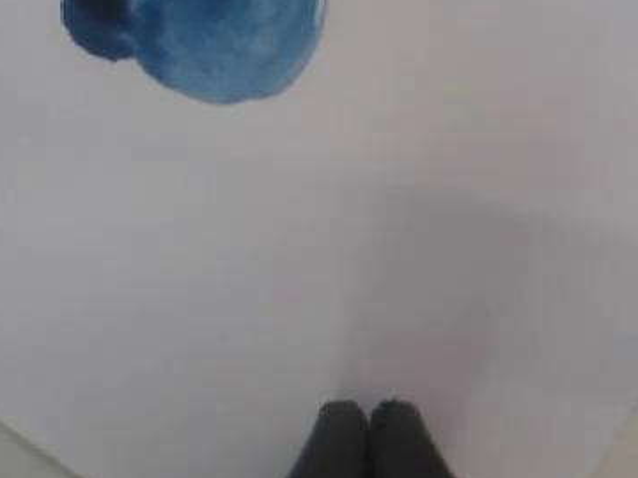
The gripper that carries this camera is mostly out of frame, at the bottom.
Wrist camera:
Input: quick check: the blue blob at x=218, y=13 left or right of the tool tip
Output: Left
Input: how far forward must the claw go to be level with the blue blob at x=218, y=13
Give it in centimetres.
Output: 3.7 centimetres
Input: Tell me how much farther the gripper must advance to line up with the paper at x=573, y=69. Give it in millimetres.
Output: 37 millimetres
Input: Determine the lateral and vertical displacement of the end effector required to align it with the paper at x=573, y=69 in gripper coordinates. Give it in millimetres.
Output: 33 millimetres to the right, 48 millimetres up
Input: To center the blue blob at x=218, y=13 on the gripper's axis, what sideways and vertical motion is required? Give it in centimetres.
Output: 2.3 centimetres to the left, 5.7 centimetres up
